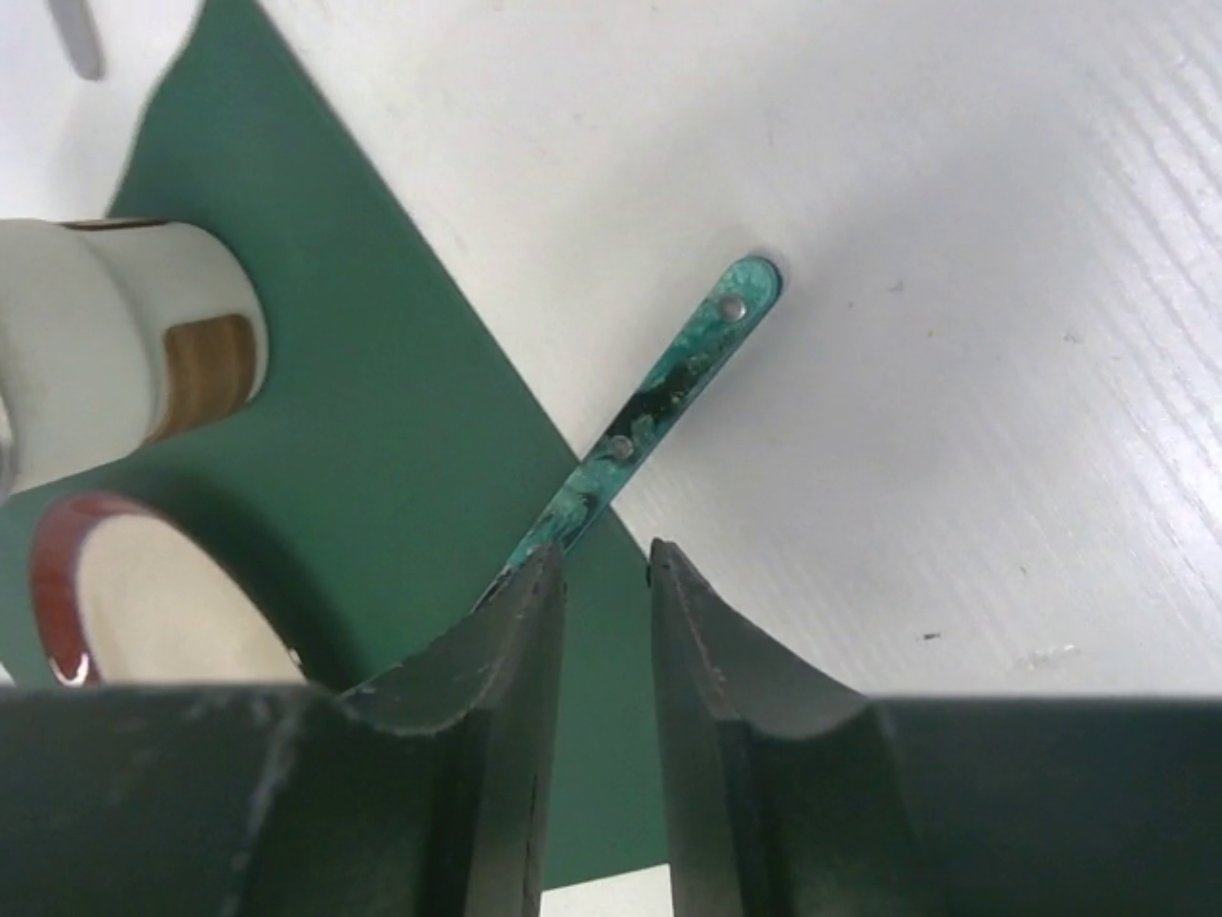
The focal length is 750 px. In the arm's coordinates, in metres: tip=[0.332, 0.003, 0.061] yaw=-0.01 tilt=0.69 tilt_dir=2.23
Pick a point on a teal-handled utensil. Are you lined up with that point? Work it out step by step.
Teal-handled utensil: pixel (745, 295)
Going straight down, the gripper lands at: (699, 475)
Offset right in the image ≈ 0.013 m
Offset up in the image ≈ 0.046 m
Image right, in the arm's axes = (cos(yaw), sin(yaw)) = (cos(-0.01), sin(-0.01)) = (1.000, -0.010)
Image up, in the arm's axes = (-sin(yaw), cos(yaw)) = (0.010, 1.000)
Move = offset right × image right + offset up × image up = 0.013 × (1.000, -0.010) + 0.046 × (0.010, 1.000) = (0.013, 0.046) m
Target = tip + move = (0.332, 0.003) + (0.013, 0.046) = (0.345, 0.049) m
Length of the move = √(0.013² + 0.046²) = 0.048 m
Lined up (within 0.02 m)? 0.048 ≥ 0.02, so no
